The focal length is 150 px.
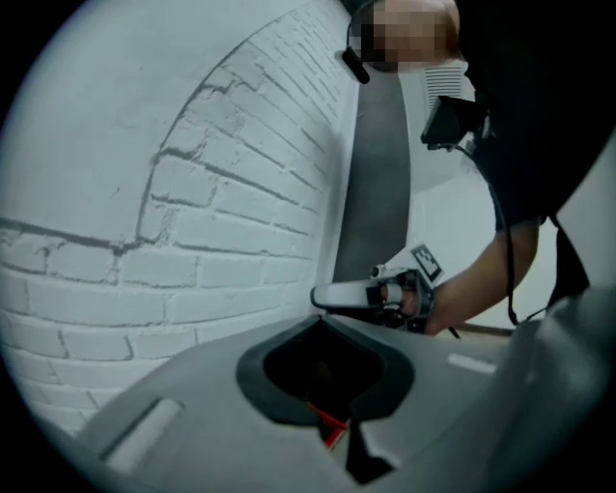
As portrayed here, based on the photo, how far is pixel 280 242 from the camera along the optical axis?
0.316m

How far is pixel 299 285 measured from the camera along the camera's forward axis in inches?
15.18

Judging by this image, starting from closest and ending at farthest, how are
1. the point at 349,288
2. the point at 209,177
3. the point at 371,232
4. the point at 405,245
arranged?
the point at 349,288 → the point at 209,177 → the point at 405,245 → the point at 371,232

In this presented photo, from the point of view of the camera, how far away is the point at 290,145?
11.53 inches

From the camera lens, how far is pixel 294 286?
368mm

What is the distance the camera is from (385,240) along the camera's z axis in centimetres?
37.7

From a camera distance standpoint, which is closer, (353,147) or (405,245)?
(405,245)

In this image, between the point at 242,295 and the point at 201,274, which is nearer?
the point at 201,274

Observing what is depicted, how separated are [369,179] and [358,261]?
26.5 cm

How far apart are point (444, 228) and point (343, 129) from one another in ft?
11.126

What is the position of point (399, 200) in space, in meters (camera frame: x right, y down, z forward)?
(0.258, -0.130, 0.363)

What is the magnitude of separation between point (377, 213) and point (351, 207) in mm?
84

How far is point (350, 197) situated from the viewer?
1.501 feet

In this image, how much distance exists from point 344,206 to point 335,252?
0.156 meters

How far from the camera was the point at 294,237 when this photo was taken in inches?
13.73

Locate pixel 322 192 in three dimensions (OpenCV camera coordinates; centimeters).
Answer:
(4.0, -15.6, 40.7)

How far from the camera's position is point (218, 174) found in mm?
196

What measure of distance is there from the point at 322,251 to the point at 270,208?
0.211 meters

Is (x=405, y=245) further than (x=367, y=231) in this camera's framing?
No

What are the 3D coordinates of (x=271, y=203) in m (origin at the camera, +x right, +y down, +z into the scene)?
(-0.073, -0.087, 0.284)

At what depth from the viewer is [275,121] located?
0.251 m

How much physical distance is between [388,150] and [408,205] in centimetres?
20.6

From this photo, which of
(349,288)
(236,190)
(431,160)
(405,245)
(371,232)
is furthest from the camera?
(431,160)
